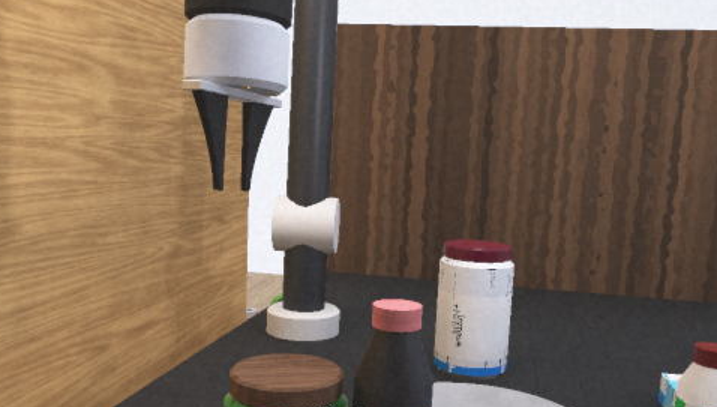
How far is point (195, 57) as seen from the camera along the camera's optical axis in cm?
46.7

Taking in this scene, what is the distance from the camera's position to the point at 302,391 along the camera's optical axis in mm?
403

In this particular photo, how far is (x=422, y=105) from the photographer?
129.1 cm

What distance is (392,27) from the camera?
1.29m

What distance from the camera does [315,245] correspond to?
0.86 m

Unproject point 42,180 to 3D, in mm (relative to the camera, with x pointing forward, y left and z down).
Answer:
(776, 343, -23)

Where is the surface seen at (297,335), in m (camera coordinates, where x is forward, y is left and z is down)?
(0.852, 0.074, 0.162)

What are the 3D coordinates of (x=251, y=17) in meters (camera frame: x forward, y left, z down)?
(0.464, 0.069, -0.119)

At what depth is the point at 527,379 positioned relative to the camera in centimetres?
75.5

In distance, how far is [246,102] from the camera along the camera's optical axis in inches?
19.92

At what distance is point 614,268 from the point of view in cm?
124.0

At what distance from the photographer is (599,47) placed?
1221 mm

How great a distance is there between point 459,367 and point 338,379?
0.35 metres
